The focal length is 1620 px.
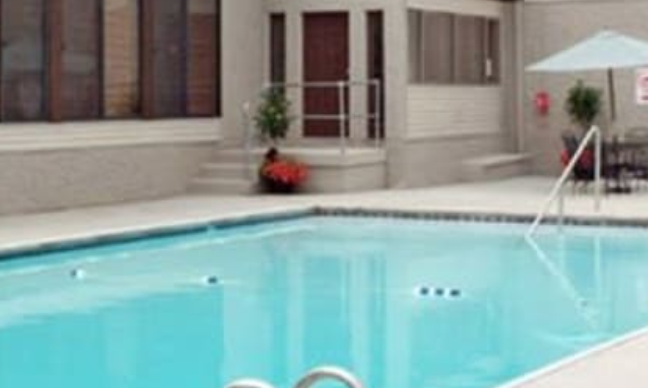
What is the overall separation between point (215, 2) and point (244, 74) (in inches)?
49.9

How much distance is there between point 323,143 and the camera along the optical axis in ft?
82.7

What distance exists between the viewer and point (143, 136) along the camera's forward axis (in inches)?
889

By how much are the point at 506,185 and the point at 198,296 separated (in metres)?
11.6

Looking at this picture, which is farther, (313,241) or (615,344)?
(313,241)

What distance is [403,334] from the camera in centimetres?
1243

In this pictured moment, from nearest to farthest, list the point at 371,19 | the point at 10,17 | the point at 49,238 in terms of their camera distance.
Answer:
the point at 49,238
the point at 10,17
the point at 371,19

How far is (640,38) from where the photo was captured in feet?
87.1

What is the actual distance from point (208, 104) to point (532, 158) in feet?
21.3

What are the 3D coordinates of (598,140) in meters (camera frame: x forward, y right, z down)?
(23.07, 3.95, -0.78)

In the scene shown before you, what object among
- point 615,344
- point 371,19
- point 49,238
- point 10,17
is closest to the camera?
point 615,344

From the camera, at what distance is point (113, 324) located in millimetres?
12805

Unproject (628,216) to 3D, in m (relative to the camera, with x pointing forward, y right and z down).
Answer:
(19.62, 3.73, 0.28)

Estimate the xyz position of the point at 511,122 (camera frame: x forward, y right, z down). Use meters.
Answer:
(28.06, 3.26, -1.24)

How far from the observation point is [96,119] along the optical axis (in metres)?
21.8

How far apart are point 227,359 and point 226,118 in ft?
43.3

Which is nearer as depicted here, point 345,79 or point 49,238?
point 49,238

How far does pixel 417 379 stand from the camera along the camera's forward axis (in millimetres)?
10615

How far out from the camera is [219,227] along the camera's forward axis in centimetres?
1986

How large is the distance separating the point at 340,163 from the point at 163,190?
8.42ft

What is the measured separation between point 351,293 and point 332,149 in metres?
9.87

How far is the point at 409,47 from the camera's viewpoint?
24727 mm

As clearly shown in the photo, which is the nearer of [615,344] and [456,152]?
[615,344]
